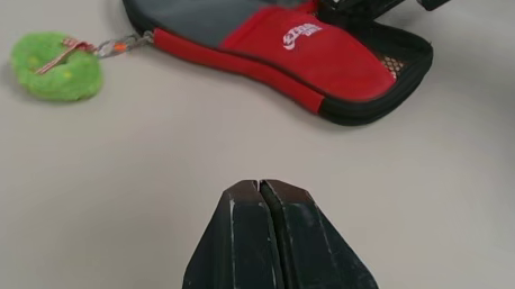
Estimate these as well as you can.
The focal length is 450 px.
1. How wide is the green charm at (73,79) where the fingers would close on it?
Approximately 6.2 centimetres.
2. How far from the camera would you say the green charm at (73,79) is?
31.2 centimetres from the camera.
